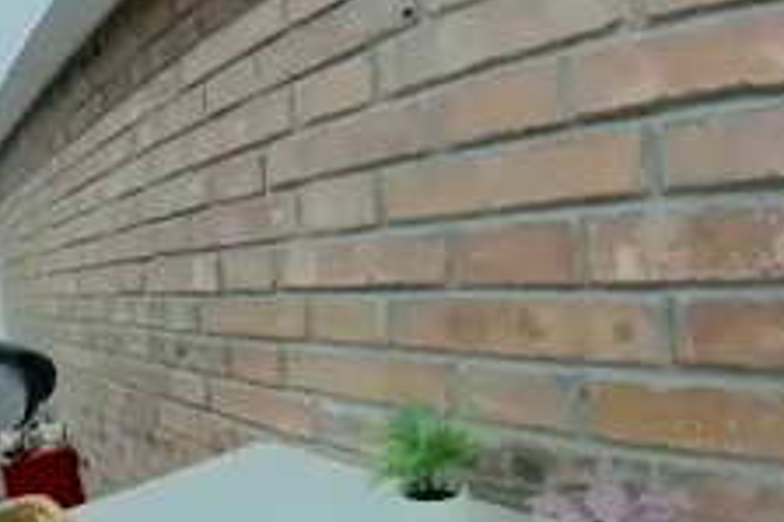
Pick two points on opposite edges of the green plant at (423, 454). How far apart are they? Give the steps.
Physical size ≈ 7.0 cm
Opposite edges: (383, 428), (459, 478)
Size in the image = √((459 - 383)² + (478 - 428)²) = 91 px
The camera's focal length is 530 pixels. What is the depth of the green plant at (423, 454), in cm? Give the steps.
Depth = focal length · physical size / size in the image = 530 · 7.0 / 91 = 40.8 cm
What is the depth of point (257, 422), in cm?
67.5
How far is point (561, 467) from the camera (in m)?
0.39
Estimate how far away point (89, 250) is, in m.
1.04
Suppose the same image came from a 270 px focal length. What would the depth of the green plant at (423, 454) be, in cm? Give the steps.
Depth = focal length · physical size / size in the image = 270 · 7.0 / 91 = 20.8 cm
